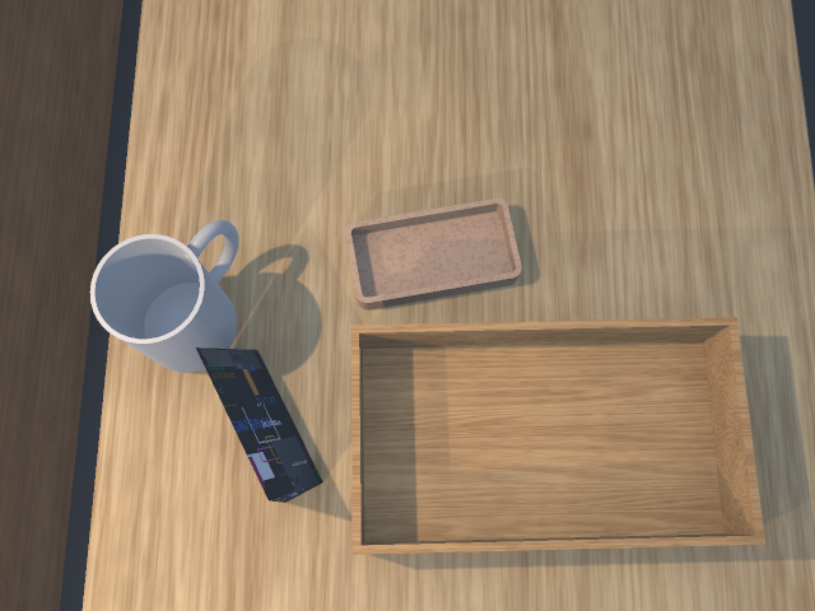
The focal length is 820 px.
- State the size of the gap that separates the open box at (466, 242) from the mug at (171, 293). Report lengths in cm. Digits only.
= 8.0
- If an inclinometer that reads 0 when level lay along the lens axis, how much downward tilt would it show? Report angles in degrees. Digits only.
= 76
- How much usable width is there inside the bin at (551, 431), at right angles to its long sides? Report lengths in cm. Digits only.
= 14.0
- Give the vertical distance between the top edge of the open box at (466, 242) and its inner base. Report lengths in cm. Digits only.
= 1.7
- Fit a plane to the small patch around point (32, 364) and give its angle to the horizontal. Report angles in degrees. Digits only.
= 90
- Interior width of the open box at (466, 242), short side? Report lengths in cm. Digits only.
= 5.6
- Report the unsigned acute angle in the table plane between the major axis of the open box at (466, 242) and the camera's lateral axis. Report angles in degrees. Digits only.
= 10
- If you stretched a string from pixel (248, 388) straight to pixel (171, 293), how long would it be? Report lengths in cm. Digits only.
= 11.0
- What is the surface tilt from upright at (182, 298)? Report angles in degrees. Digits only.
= 90
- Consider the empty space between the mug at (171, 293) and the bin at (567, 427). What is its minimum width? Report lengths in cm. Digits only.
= 9.1
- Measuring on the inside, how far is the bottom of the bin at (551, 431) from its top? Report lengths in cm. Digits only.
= 5.4
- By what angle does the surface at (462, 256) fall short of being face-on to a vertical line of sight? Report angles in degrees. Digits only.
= 0
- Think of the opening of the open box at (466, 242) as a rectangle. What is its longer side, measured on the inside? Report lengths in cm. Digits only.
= 11.7
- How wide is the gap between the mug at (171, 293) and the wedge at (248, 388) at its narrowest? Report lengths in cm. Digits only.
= 0.6
